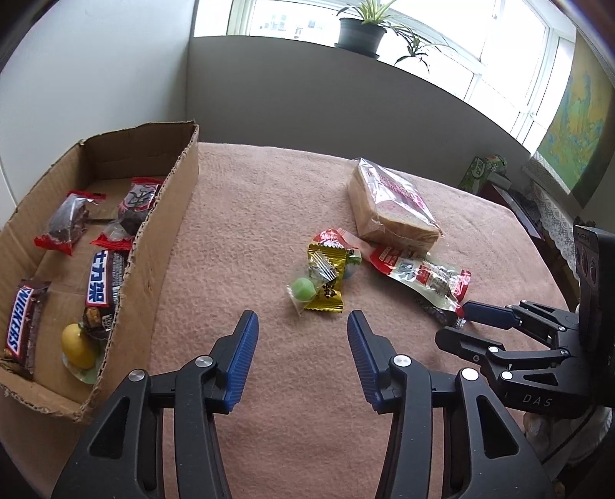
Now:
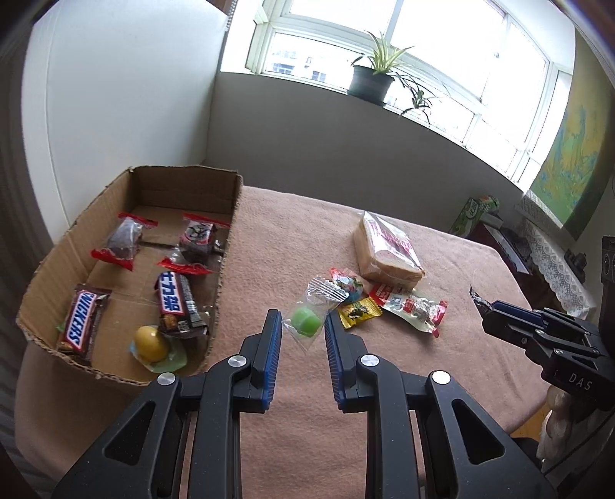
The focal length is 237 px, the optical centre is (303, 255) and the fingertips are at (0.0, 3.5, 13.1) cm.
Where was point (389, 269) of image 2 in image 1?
[397, 226]
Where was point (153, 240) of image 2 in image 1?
[102, 216]
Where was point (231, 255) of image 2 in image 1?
[189, 222]
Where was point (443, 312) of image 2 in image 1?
[467, 284]
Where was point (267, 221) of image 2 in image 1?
[237, 177]
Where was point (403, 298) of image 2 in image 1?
[416, 264]
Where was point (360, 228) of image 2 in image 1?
[356, 179]
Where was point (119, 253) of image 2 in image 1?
[59, 237]
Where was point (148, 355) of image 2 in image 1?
[76, 361]
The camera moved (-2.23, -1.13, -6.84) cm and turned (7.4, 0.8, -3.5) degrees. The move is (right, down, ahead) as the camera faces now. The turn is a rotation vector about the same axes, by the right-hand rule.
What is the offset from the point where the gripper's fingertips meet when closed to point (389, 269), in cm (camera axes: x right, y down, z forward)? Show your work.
In image 1: (397, 226)
Lens distortion: small
Corrected for the turn = (397, 226) rotated by (-7.4, -0.8, 3.5) degrees = (393, 262)
Disparity in y = 262 - 269 = -7 px, too small to triangulate
Depth ≈ 26.9 cm
Right of the camera ≈ 10.3 cm
Down from the camera ≈ 1.7 cm
Offset = (right, down, depth) - fingertips = (10.3, 1.7, 26.9) - (0.0, 3.5, 13.1) = (10.3, -1.8, 13.8) cm
Would the fingertips close on that exact spot? no
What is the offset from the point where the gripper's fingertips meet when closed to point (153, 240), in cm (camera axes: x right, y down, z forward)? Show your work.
In image 1: (102, 216)
Lens distortion: too large to triangulate
Depth ≈ 23.6 cm
Right of the camera ≈ -17.3 cm
Down from the camera ≈ -1.7 cm
Offset = (right, down, depth) - fingertips = (-17.3, -1.7, 23.6) - (0.0, 3.5, 13.1) = (-17.3, -5.2, 10.5) cm
Would the fingertips close on that exact spot? no
